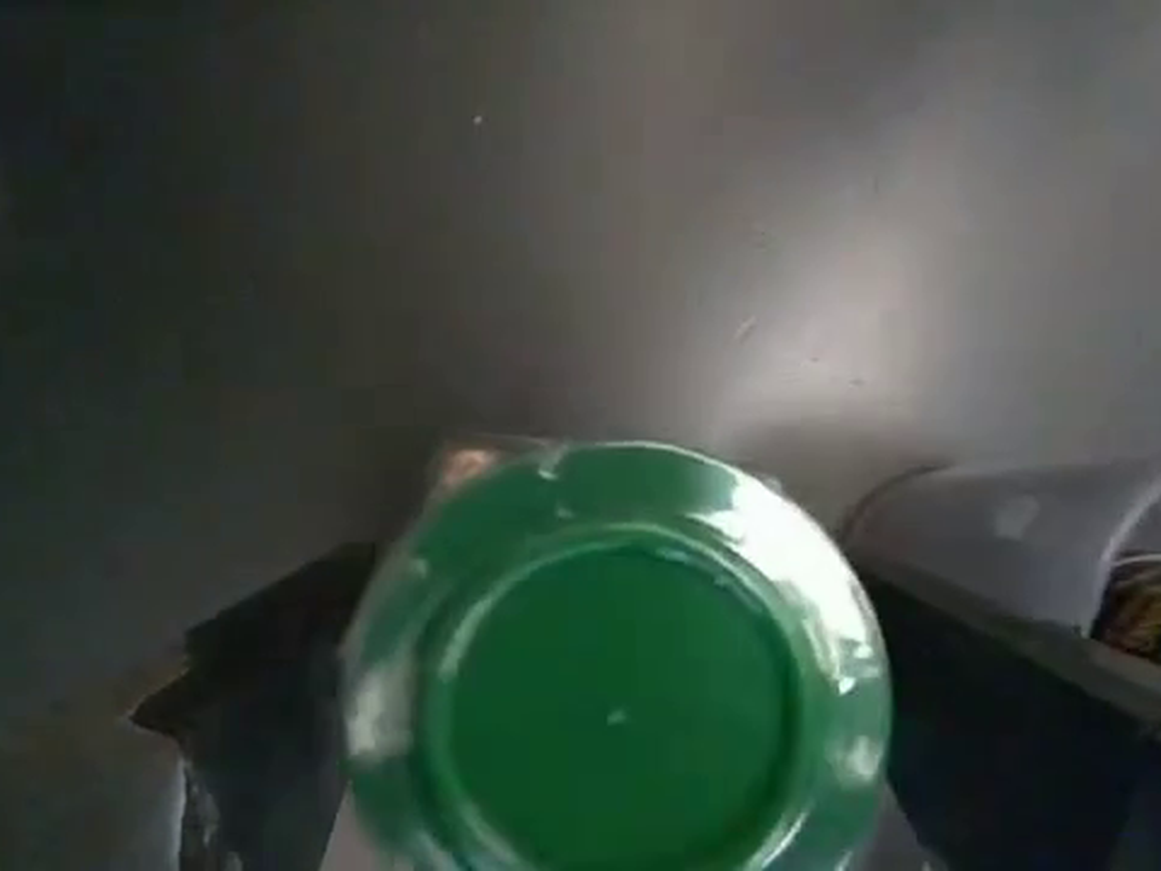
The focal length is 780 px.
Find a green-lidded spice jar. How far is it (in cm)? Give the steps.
Pixel: (617, 690)
Edges: (349, 656), (884, 656)
Size in the image = 884 - 349 = 535 px
Real size ≈ 4.8 cm
Depth = focal length * real size / size in the image = 780 * 4.8 / 535 = 7.0 cm
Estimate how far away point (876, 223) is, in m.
0.168
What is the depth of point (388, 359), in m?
0.168
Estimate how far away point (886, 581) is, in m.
0.093
